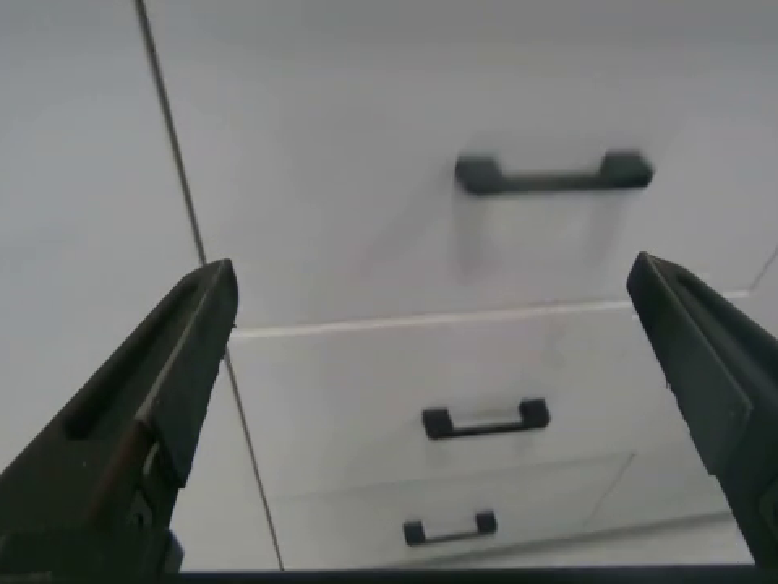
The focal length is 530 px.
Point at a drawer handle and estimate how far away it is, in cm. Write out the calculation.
Location: (623, 172)
Edge pixels: (456, 176), (652, 170)
Apparent span = sqrt((652 - 456)**2 + (176 - 170)**2) = 196 px
Actual span ~ 11.5 cm
Depth = focal length * actual span / apparent span = 530 * 11.5 / 196 = 31.1 cm
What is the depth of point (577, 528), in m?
0.709
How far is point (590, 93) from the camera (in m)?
0.284
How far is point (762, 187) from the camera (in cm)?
35.3
